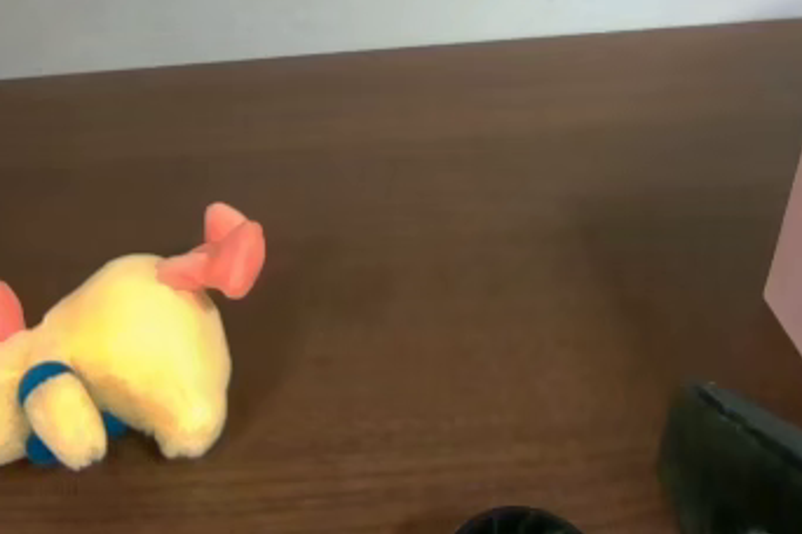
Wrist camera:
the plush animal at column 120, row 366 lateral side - left
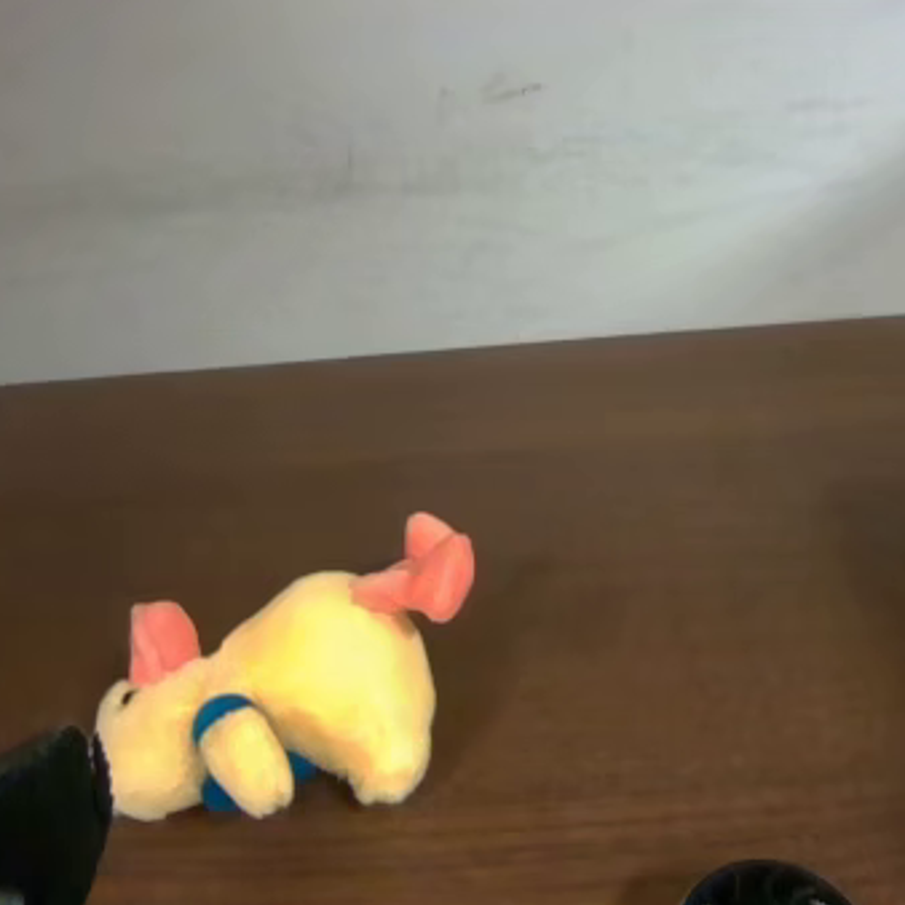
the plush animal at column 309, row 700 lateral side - left
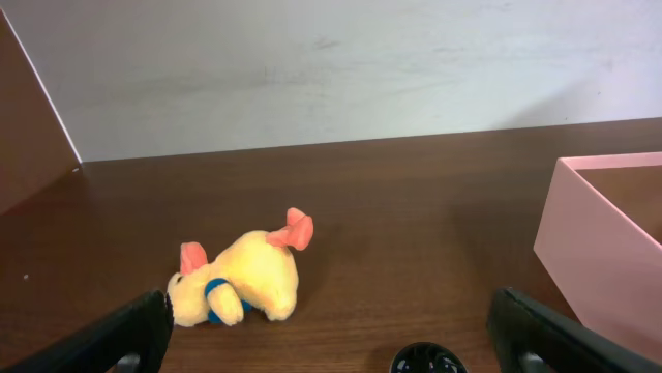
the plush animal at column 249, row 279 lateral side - left
